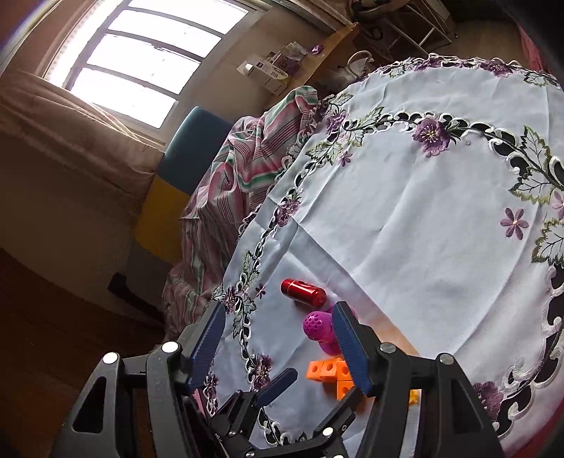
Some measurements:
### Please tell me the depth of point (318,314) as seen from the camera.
7.9 inches

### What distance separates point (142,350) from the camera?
50.9 inches

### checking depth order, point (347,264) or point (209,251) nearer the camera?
point (347,264)

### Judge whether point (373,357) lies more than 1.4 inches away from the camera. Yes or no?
yes

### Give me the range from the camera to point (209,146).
33.0 inches

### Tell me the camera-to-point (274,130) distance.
17.9 inches

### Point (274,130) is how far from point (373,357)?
19.6 inches

